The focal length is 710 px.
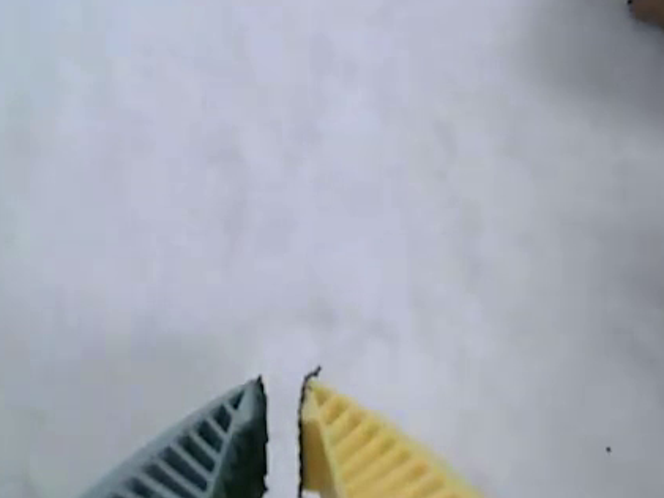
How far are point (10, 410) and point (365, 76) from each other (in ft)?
0.39

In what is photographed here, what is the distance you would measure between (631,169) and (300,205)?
0.09 m

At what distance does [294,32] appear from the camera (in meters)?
0.19

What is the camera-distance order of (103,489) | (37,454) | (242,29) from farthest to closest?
(242,29) → (37,454) → (103,489)

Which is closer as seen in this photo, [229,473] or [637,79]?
[229,473]

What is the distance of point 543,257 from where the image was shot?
0.575ft

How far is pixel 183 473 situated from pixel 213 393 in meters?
0.06

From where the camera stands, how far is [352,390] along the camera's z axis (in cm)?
16.1

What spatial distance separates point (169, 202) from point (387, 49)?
7.2 cm

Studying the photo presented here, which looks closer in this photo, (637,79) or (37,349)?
(37,349)

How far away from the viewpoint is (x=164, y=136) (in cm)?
17.9

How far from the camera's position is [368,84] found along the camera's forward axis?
189 millimetres

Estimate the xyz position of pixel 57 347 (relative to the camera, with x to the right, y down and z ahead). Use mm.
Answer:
(-62, 22, 159)

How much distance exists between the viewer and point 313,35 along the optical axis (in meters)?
0.19

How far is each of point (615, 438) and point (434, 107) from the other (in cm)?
9.1

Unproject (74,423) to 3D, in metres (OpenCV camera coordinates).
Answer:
(-0.056, 0.038, 0.153)

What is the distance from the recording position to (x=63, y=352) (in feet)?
0.52

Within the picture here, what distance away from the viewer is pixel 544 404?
16.3 cm

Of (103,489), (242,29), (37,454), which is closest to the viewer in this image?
(103,489)

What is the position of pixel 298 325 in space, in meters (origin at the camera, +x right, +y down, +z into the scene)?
(-0.008, 0.018, 0.165)

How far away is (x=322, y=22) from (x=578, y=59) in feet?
0.23

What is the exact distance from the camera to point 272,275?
0.17 meters
